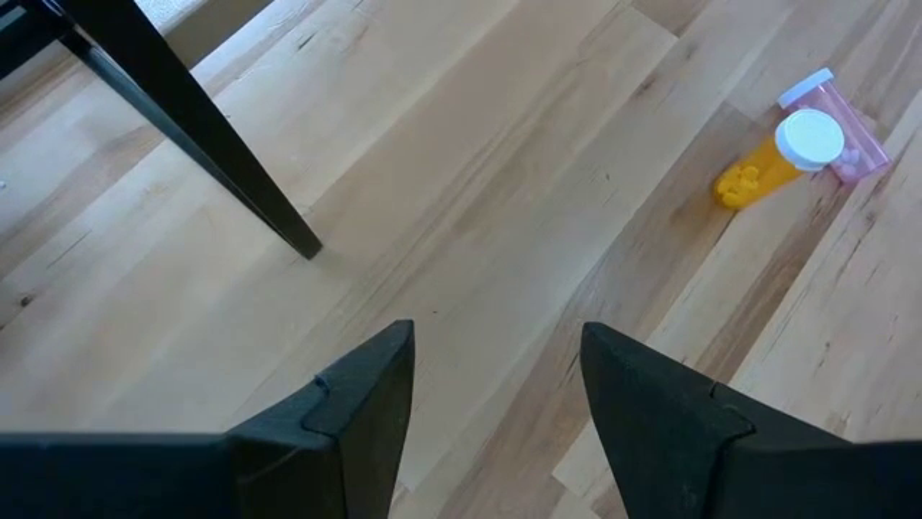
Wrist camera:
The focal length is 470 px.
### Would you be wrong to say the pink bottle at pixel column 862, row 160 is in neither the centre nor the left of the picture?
no

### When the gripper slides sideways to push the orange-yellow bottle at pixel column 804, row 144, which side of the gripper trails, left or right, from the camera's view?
left

